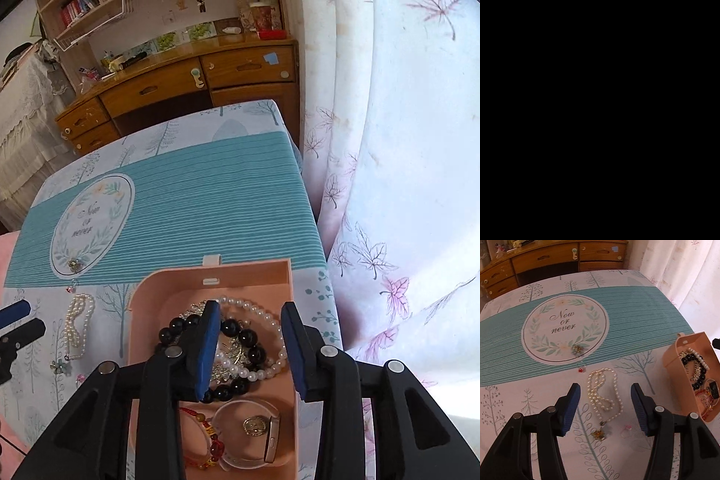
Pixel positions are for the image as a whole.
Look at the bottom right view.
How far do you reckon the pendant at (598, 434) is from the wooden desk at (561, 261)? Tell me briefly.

About 0.953 metres, straight-line.

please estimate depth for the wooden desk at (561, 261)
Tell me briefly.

The wooden desk at (561, 261) sits about 0.615 metres away.

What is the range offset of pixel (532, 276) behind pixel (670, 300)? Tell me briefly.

0.191 metres, approximately.

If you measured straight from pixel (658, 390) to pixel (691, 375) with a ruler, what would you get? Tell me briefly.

They're about 0.092 metres apart.

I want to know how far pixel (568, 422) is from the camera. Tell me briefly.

0.078 metres.

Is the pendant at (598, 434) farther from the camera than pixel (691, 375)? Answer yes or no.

no

